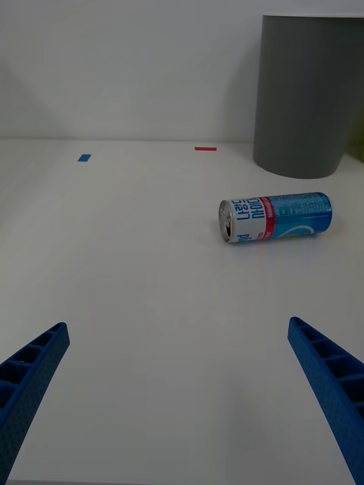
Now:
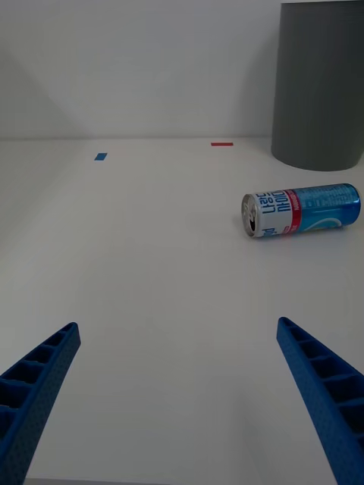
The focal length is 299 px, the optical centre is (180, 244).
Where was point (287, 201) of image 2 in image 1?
[262, 208]
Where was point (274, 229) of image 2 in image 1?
[248, 235]
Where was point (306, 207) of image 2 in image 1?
[280, 214]
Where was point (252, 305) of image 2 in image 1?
[223, 309]
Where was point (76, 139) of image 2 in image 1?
[60, 139]
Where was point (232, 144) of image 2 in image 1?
[215, 149]
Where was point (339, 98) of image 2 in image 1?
[316, 110]
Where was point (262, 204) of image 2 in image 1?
[237, 210]
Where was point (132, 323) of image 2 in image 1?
[105, 326]
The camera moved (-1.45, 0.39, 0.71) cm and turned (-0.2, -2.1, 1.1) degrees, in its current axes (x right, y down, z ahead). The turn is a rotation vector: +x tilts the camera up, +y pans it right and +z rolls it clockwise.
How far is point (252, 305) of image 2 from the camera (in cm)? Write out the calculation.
Same point in image 1: (223, 309)
Lens distortion: small
Corrected for the turn = (223, 309) rotated by (0.2, 2.1, -1.1) degrees = (235, 307)
Shift in x = 235 - 252 = -17 px
Pixels from centre = 235 - 180 = 55 px
Depth = (focal length × move right - pixels from centre × move ahead) / shift = (299 × (-1.45) - 55 × 0.71) / (-17) = (-433.55 - 39.05) / (-17) = -472.6 / (-17) = 27.8 cm
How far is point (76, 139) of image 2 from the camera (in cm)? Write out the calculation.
Same point in image 1: (60, 139)
Lens distortion: small
Corrected for the turn = (60, 139) rotated by (0.2, 2.1, -1.1) degrees = (70, 141)
Shift in x = 70 - 76 = -6 px, too small to triangulate
Estimated depth ≈ 65.8 cm
